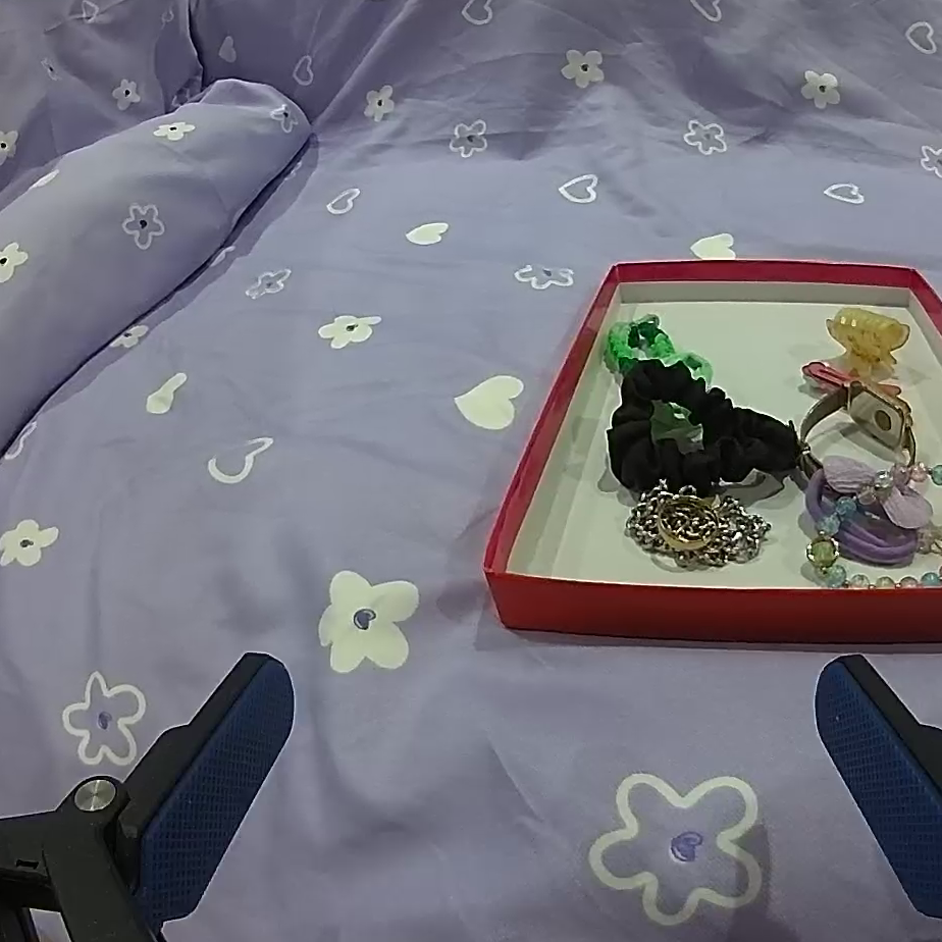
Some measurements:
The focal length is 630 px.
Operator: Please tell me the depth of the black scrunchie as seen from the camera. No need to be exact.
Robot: About 26 centimeters.
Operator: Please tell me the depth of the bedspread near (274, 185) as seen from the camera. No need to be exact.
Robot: About 63 centimeters.
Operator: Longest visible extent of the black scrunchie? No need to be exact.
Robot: About 8 centimeters.
